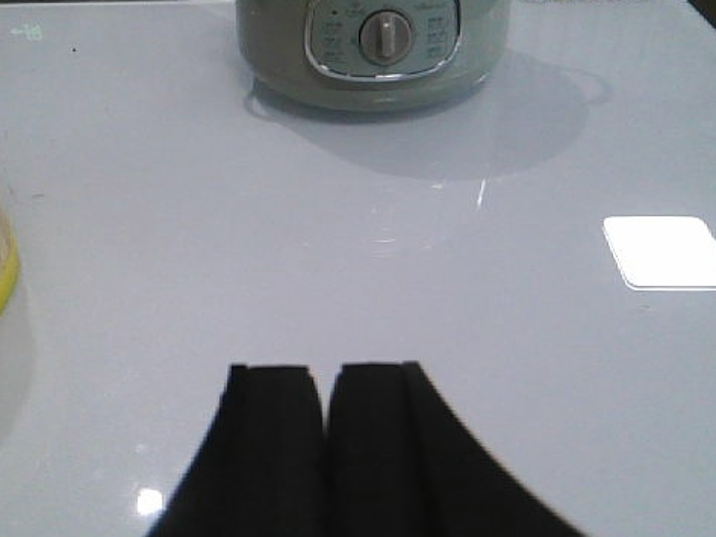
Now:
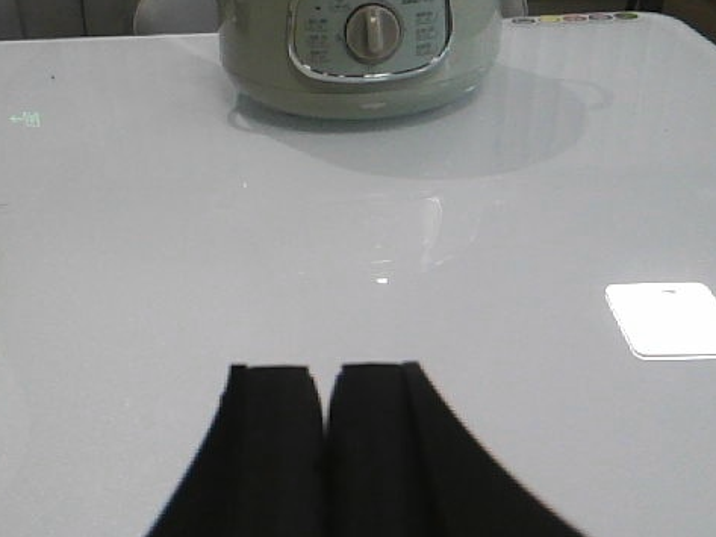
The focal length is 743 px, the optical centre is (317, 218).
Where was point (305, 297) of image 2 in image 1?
[319, 302]
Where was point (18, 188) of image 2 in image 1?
[52, 177]
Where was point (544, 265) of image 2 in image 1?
[535, 275]
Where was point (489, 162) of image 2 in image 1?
[491, 162]
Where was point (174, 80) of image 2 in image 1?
[192, 57]
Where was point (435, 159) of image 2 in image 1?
[440, 157]
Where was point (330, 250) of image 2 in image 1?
[342, 254]
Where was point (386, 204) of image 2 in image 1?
[394, 206]
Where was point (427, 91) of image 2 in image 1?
[436, 88]
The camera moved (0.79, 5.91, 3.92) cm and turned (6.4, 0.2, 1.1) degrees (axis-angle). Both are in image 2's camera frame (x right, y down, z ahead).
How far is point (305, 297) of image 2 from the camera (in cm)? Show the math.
Match in image 1: (319, 302)
Lens distortion: small
With the camera's turn undone = (319, 302) rotated by (-6.4, -0.2, -1.1) degrees = (319, 387)
Disparity in y = 387 - 297 = 90 px
Pixels from centre = 387 - 218 = 169 px
Depth = (focal length × move down - pixels from centre × move ahead) / disparity = (743 × 5.91 - 169 × 3.92) / 90 = (4391.13 - 662.48) / 90 = 3728.65 / 90 = 41.4 cm
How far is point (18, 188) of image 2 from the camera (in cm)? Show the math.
Match in image 1: (52, 177)
Lens distortion: small
With the camera's turn undone = (52, 177) rotated by (-6.4, -0.2, -1.1) degrees = (49, 265)
Disparity in y = 265 - 188 = 77 px
Pixels from centre = 265 - 218 = 47 px
Depth = (focal length × move down - pixels from centre × move ahead) / disparity = (743 × 5.91 - 47 × 3.92) / 77 = (4391.13 - 184.24) / 77 = 4206.89 / 77 = 54.6 cm
